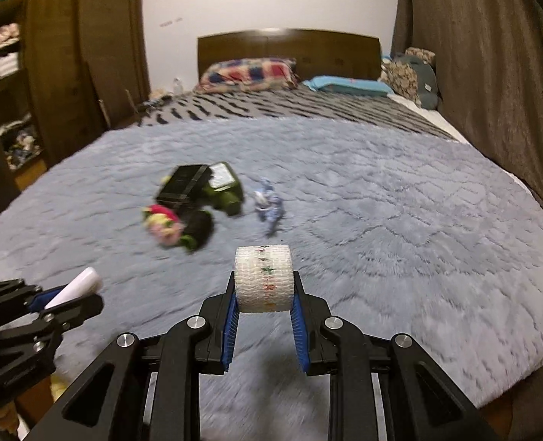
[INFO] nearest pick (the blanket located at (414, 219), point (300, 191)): The blanket located at (414, 219).
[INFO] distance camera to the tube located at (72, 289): 115 mm.
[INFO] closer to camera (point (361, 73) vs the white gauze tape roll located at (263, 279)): The white gauze tape roll located at (263, 279).
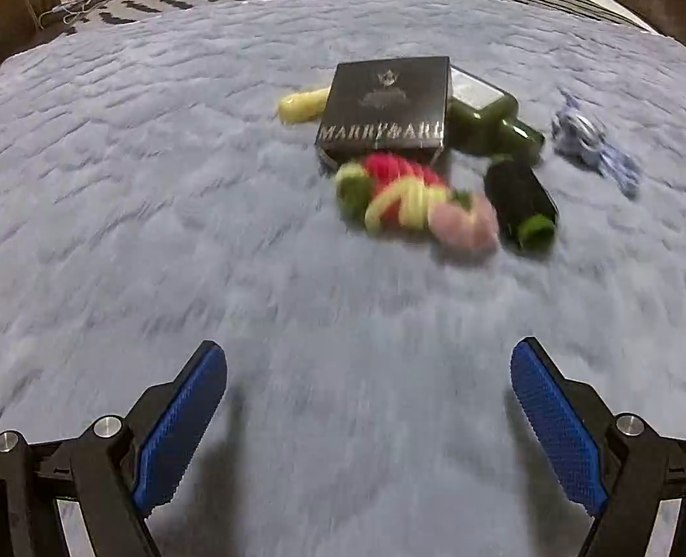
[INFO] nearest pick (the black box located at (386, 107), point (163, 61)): The black box located at (386, 107).
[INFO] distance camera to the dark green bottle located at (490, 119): 206 mm.
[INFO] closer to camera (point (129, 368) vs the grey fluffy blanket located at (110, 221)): Point (129, 368).
